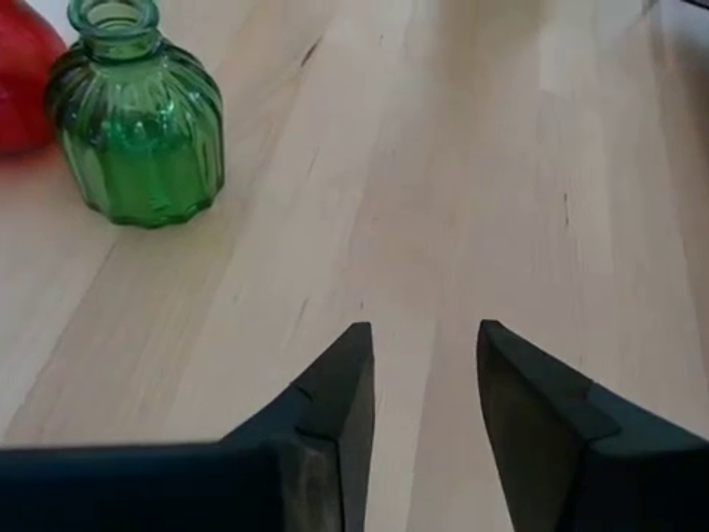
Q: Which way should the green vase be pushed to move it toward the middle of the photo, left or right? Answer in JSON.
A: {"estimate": "right"}
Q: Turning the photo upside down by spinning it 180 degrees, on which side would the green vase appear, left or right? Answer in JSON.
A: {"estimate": "right"}
